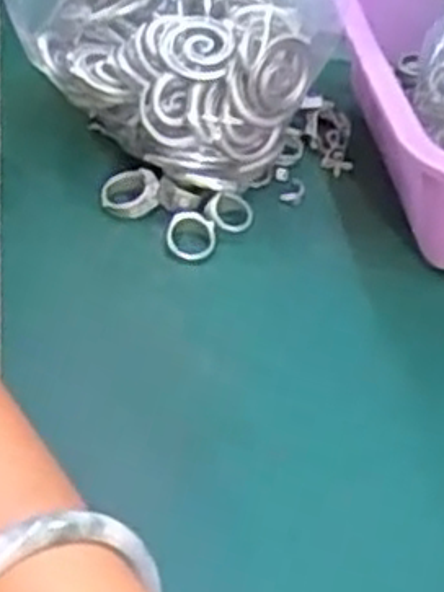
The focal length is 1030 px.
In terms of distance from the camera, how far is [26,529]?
0.865 ft

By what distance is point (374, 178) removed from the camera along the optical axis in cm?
54.9

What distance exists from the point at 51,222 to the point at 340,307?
0.478 ft

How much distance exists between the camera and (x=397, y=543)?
395mm

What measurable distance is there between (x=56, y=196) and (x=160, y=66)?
0.09 metres

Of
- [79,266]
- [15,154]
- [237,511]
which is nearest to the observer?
[237,511]

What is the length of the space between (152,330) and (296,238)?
100 millimetres

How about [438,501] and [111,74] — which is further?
[111,74]

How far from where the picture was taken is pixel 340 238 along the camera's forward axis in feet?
1.69

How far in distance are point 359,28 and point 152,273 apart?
158 mm

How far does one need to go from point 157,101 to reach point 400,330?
0.521 ft

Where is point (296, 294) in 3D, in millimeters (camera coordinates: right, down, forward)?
(34, -1, 479)

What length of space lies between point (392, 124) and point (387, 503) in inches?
6.31

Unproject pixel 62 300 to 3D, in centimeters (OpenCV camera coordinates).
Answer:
(-7.1, 0.2, 45.6)

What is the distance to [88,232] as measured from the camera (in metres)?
0.50

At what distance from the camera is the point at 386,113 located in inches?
17.71

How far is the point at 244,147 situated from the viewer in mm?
500

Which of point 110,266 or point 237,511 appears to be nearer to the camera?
point 237,511

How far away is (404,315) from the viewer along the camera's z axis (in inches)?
18.73

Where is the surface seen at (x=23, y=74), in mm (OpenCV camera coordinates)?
(-110, -123, 558)

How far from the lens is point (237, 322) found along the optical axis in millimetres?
460

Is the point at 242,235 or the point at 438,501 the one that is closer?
the point at 438,501

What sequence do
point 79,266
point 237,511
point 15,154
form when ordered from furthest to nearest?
point 15,154 → point 79,266 → point 237,511
